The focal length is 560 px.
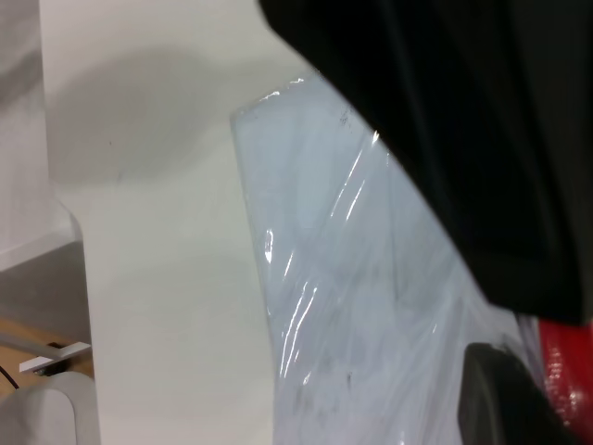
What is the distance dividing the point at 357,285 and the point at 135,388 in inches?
5.92

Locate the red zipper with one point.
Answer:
(565, 380)

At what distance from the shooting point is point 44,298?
3.413 ft

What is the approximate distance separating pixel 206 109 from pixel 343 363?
210mm

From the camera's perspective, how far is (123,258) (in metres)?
0.386

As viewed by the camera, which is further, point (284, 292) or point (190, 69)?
point (190, 69)

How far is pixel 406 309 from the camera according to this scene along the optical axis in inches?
12.14

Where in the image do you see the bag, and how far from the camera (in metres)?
[352, 306], 0.319 metres

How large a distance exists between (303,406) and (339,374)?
0.087ft

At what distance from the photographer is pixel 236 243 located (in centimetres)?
36.1

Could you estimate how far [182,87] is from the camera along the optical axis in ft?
1.398

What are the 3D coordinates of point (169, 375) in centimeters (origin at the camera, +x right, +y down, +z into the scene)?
(-7.4, 8.9, 34.3)

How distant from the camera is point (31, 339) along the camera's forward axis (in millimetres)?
1222

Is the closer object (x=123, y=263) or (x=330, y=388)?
(x=330, y=388)

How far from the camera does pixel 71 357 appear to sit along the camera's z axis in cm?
129.8

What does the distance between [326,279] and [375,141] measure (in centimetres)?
9.3

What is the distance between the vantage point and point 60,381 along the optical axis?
70.5cm

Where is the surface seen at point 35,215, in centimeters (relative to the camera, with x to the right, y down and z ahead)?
(-41.7, -1.9, 92.6)

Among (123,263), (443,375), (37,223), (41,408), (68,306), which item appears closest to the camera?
(443,375)
